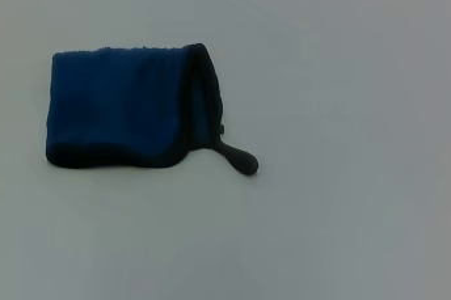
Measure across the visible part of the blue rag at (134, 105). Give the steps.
Actual span ≈ 12.5 cm
Opposite edges: (50, 102), (222, 109)
Span in pixels = sqrt((222 - 50)^2 + (109 - 102)^2) = 172 px
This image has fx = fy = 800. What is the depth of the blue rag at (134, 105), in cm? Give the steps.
Depth = focal length * actual span / span in pixels = 800 * 12.5 / 172 = 58.1 cm
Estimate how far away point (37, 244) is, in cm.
53.0
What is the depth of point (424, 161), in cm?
56.3
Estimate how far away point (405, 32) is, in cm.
63.4
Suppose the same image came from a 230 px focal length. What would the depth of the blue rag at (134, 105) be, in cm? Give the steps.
Depth = focal length * actual span / span in pixels = 230 * 12.5 / 172 = 16.7 cm
